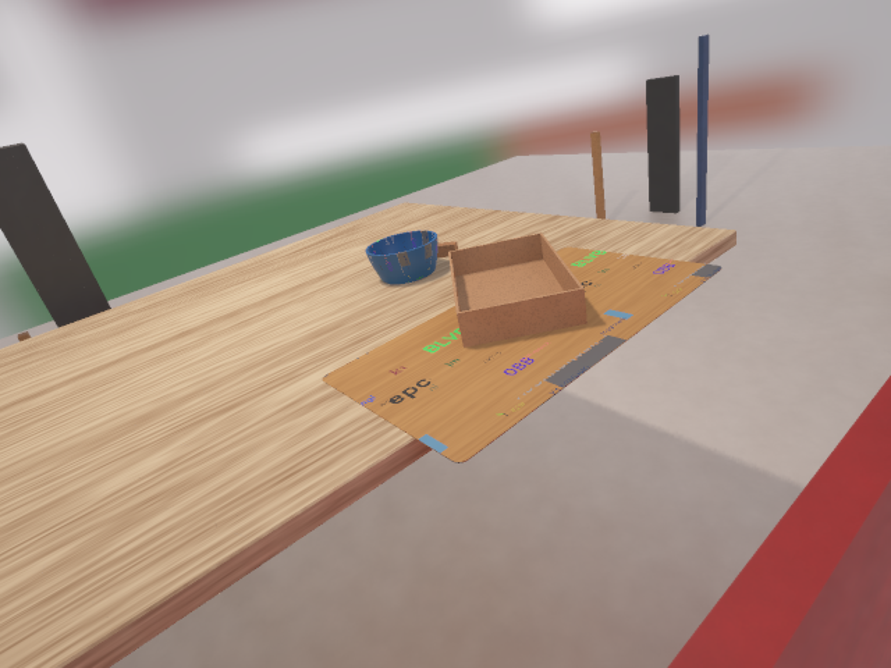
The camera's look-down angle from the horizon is 26°.
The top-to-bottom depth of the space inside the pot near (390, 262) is 2.3 inches.
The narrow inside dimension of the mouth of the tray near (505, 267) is 6.2 inches.
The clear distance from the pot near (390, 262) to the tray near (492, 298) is 1.9 inches.
